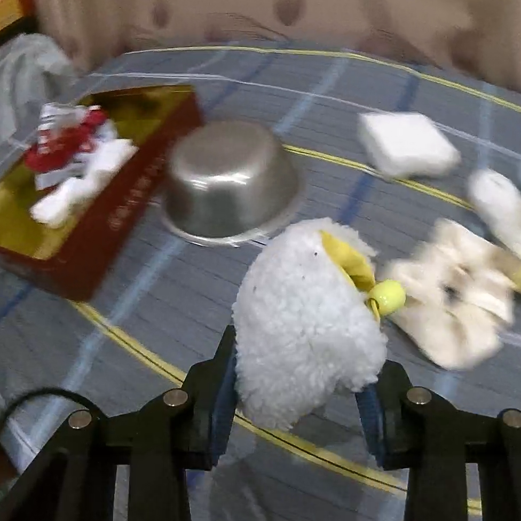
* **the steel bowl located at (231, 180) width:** 10.7 cm
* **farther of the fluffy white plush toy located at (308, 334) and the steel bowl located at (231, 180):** the steel bowl
